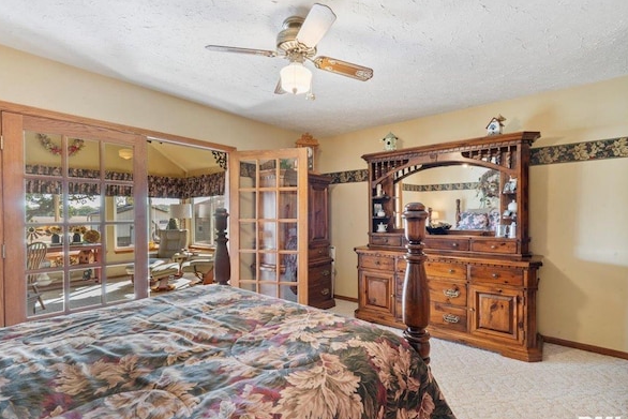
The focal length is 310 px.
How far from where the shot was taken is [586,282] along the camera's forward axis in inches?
106

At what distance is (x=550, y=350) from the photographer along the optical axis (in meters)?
2.68

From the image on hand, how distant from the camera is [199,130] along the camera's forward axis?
340 centimetres

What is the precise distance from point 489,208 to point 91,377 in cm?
337

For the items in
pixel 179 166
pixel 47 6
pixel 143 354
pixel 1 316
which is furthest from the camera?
pixel 179 166

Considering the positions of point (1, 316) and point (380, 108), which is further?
point (380, 108)

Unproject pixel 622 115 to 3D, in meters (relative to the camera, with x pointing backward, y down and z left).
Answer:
(-2.59, -0.81, -2.66)

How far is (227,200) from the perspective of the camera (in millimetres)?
3679

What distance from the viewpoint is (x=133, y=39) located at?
6.96 feet

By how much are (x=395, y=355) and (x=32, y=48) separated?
308 centimetres

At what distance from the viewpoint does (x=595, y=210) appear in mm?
2671

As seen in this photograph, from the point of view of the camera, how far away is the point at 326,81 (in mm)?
2760

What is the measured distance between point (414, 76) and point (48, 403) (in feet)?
9.59

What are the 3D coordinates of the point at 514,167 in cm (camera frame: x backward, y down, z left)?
(-285, -39, -190)

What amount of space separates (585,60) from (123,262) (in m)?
4.16

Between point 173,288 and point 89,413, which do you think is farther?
point 173,288

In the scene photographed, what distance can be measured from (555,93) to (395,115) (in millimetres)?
1543

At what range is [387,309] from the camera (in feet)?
11.0

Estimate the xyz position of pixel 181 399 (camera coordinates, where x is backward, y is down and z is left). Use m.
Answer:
(-0.79, 0.49, 0.34)

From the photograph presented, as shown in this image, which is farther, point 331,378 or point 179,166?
point 179,166

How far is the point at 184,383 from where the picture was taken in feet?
2.83

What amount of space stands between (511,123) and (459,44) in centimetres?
145

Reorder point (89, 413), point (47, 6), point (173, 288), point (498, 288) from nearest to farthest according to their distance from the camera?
point (89, 413)
point (47, 6)
point (498, 288)
point (173, 288)
